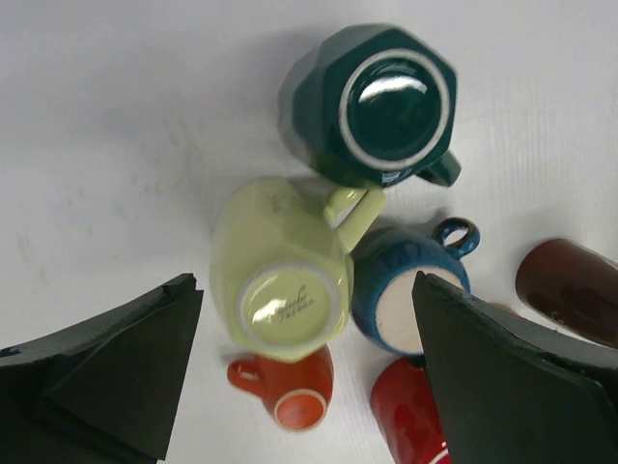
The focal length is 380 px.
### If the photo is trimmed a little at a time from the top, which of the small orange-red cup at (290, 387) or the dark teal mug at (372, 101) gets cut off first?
The dark teal mug

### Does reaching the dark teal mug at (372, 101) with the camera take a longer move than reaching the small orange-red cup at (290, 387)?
No

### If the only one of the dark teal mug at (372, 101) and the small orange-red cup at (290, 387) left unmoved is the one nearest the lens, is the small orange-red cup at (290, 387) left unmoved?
No

